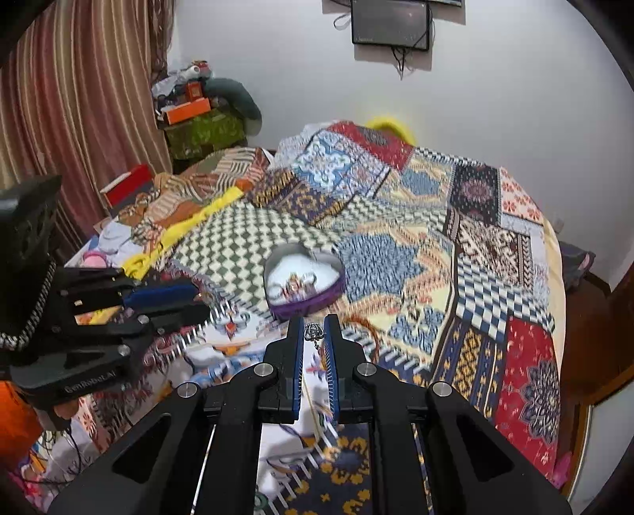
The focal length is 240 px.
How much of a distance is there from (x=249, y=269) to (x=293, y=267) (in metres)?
0.074

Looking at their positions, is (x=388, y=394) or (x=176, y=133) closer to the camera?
(x=388, y=394)

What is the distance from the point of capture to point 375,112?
1.146 metres

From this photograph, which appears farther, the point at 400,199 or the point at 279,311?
the point at 400,199

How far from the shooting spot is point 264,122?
150.6 centimetres

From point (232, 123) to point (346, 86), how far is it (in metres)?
0.811

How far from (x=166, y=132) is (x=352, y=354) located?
1.879 meters

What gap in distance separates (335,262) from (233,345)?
0.507 ft

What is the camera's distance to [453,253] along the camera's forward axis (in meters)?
0.330

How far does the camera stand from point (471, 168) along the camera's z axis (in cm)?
55.8

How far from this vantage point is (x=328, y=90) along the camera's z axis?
1.164m

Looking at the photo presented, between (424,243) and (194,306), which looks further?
(424,243)

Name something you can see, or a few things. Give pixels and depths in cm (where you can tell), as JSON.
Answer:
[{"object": "small silver pendant", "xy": [313, 332], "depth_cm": 12.4}, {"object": "curtain", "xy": [71, 111]}]

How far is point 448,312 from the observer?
9.05 inches

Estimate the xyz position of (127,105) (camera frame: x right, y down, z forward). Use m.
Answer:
(-1.264, -1.093, 1.087)

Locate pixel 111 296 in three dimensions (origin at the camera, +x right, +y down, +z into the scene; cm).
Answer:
(-14.1, 2.5, 13.3)

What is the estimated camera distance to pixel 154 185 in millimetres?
889

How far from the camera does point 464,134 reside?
0.966 meters
